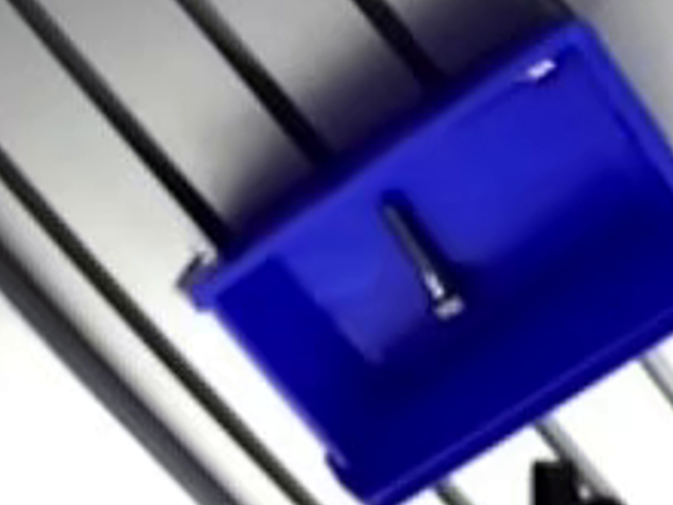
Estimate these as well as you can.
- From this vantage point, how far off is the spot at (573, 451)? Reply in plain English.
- In this image, the depth of the spot at (573, 451) is roughly 46.3 cm.
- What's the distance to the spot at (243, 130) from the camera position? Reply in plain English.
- Relative to the camera, the spot at (243, 130) sits at a depth of 43.5 cm.
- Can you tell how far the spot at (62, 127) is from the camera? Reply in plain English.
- The z-distance from the camera to the spot at (62, 127) is 44.0 cm.
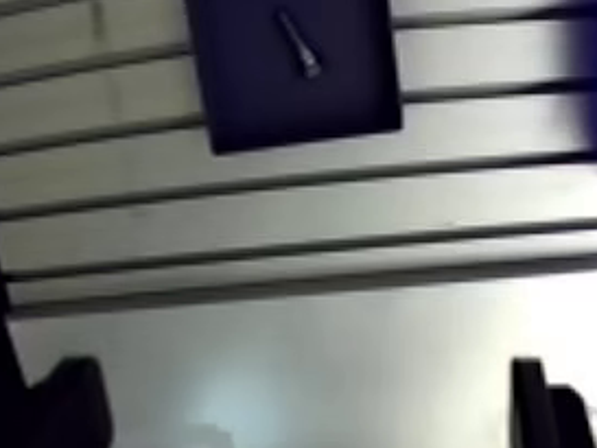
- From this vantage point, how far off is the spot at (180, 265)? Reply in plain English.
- In this image, the depth of the spot at (180, 265) is roughly 61.1 cm.
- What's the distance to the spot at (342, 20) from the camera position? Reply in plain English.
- Relative to the camera, the spot at (342, 20) sits at a depth of 52.6 cm.
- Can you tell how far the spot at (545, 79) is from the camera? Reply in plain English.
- The z-distance from the camera to the spot at (545, 79) is 52.8 cm.
